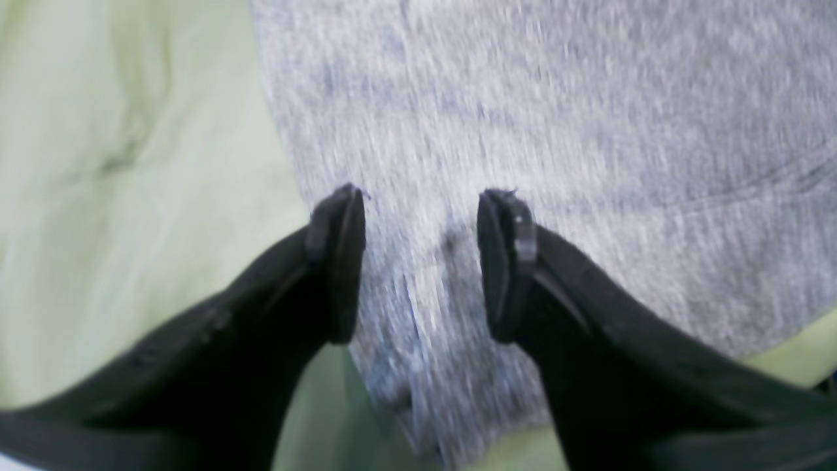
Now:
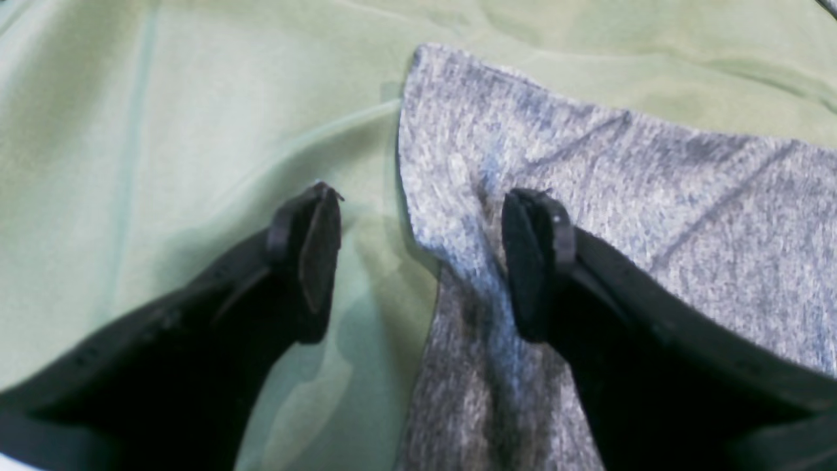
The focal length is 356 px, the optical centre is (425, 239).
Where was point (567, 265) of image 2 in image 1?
on the gripper
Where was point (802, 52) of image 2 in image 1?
out of view
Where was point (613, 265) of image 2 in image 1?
on the gripper
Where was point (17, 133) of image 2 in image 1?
out of view
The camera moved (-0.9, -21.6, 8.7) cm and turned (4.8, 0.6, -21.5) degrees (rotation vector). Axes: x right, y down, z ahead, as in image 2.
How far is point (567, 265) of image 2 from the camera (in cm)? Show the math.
Same point in image 1: it moves with the camera, so can't triangulate
Depth by eye ≈ 7.5 cm
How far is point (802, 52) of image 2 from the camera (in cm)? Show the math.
Same point in image 1: out of view, so can't triangulate
Depth by eye ≈ 18.3 cm
